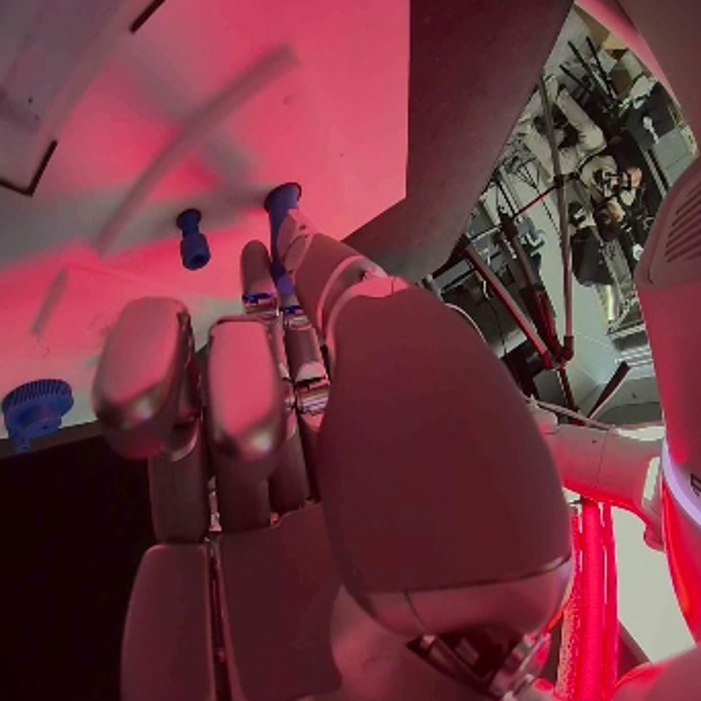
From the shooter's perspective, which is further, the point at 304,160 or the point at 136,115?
the point at 304,160

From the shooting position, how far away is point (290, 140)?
11.1 centimetres

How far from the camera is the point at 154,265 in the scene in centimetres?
12.3

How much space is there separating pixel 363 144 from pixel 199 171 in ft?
0.30

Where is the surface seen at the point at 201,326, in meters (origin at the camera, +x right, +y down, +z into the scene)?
(-0.128, -0.015, 0.218)

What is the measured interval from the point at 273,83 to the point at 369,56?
44mm

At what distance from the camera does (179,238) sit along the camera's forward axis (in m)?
0.12

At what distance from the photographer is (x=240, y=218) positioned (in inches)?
5.30

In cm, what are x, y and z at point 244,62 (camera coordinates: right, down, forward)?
(-3.7, -7.8, 7.0)

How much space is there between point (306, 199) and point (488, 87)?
145mm

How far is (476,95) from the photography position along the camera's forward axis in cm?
14.8

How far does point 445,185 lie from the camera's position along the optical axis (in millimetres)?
259

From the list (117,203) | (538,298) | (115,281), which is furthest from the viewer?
(538,298)

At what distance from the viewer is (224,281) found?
18.1 centimetres

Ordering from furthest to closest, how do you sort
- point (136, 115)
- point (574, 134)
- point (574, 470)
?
point (574, 134), point (574, 470), point (136, 115)

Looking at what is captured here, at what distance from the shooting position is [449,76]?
0.12 m

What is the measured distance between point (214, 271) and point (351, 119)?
11.1 cm

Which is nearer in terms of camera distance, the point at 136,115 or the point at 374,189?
the point at 136,115

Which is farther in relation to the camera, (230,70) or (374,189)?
(374,189)

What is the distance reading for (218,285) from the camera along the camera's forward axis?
0.18 meters

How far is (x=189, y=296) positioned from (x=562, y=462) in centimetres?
50.8

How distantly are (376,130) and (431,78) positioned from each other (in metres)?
0.04

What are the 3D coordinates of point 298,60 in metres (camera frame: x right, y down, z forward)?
(-0.020, -0.086, 0.079)
